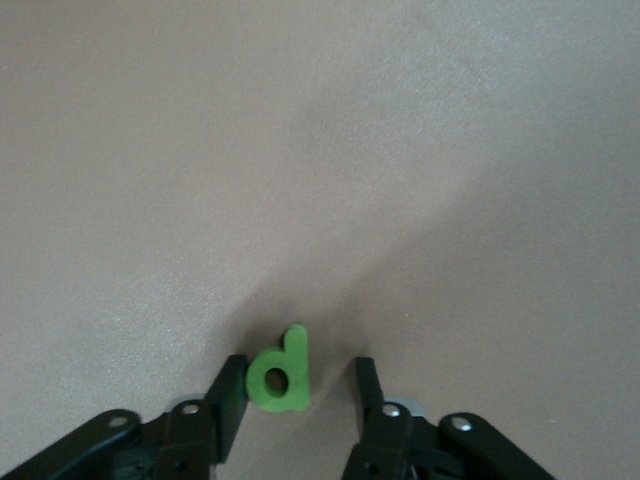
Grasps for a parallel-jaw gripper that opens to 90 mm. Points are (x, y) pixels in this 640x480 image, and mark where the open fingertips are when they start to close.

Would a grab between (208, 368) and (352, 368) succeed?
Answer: Yes

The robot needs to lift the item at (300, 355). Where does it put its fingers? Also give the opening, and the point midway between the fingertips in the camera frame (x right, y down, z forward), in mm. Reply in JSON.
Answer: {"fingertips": [[225, 365], [335, 366]], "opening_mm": 44, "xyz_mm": [-17, 48, 153]}

